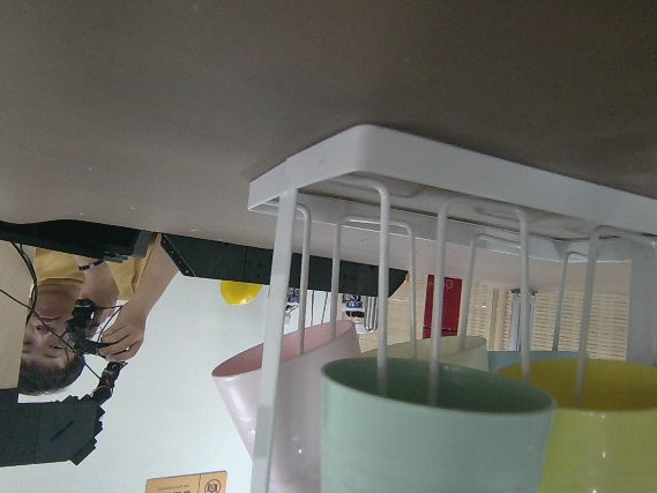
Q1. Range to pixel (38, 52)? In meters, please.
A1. 0.140 m.

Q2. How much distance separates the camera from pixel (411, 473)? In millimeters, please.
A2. 144 mm.

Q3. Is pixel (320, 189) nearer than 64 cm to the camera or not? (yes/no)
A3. Yes.

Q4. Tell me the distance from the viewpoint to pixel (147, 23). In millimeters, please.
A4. 117 mm.

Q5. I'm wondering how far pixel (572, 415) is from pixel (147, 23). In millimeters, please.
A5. 171 mm.

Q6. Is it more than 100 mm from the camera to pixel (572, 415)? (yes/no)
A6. Yes.

